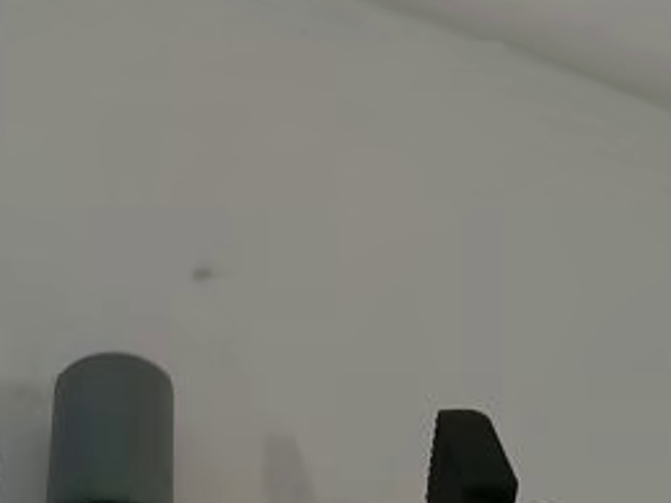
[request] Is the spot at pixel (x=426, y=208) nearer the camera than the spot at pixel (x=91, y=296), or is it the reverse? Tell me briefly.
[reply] Going with the spot at pixel (x=91, y=296).
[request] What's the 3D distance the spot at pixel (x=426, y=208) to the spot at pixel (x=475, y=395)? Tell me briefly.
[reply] 67mm
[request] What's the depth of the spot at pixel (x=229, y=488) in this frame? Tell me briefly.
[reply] Somewhere near 234mm.
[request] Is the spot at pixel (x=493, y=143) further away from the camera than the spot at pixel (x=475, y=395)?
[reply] Yes
